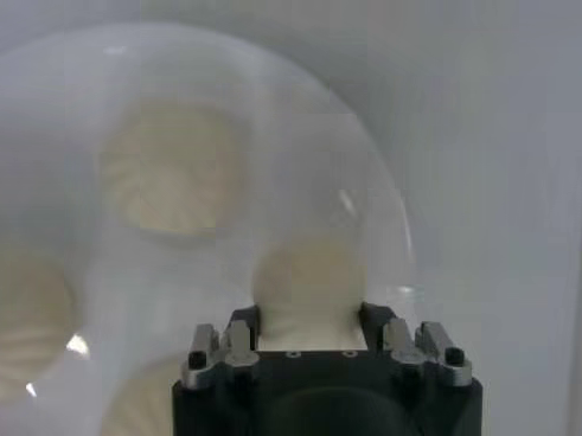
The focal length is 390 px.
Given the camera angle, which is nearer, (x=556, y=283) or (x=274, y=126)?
(x=274, y=126)

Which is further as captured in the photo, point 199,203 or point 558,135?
point 558,135

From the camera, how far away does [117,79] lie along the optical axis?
8.65 inches

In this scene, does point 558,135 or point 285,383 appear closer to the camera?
point 285,383

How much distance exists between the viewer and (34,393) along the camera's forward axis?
0.222 metres

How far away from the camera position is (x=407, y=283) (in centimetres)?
27.2

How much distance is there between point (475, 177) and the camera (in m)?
0.305

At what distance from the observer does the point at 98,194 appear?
228mm

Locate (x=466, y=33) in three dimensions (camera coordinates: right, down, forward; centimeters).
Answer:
(13.5, -14.2, 29.9)

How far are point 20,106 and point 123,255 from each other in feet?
0.314

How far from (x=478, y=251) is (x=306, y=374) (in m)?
0.216

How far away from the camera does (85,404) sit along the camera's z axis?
0.230m

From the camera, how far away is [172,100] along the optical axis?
0.231m

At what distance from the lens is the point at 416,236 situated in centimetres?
29.2

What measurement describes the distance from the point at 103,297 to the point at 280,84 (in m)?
0.167

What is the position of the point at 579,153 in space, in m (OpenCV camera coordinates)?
(0.249, -0.056, 0.332)

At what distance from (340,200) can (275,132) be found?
0.203 ft

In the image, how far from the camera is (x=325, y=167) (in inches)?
10.07

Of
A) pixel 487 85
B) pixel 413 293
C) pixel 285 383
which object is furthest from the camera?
pixel 487 85

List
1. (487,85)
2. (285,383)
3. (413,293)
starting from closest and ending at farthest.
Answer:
(285,383), (413,293), (487,85)

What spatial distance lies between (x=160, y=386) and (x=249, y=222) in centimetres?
11.7

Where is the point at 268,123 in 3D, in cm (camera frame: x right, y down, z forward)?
(-1.4, -5.9, 24.6)

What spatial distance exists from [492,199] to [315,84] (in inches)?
6.89
